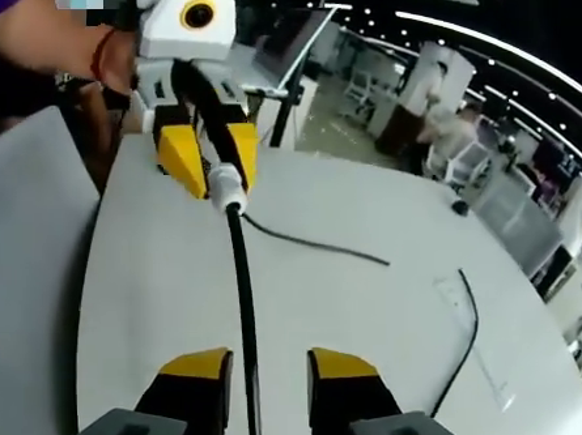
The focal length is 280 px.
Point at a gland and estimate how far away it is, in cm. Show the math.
Position in the image: (229, 195)
Edge pixels: (209, 188), (242, 188)
Size in pixels = 242 - 209 = 33 px
Actual size: about 1.9 cm
Distance from the camera = focal length * actual size / size in pixels = 280 * 1.9 / 33 = 16.1 cm
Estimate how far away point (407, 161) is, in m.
3.123
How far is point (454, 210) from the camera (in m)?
0.795
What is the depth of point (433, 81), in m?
2.685
